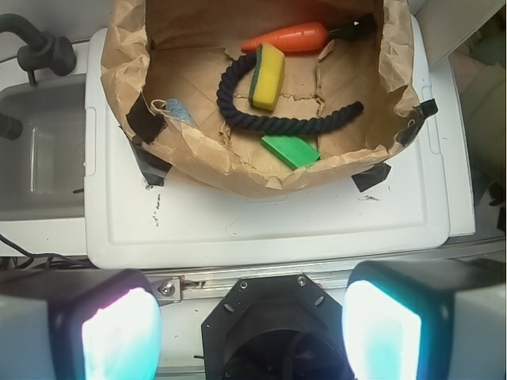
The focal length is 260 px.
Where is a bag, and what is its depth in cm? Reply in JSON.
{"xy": [169, 47], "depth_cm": 30.0}
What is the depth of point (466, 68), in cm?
39.6
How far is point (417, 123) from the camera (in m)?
0.17
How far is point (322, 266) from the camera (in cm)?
28.3
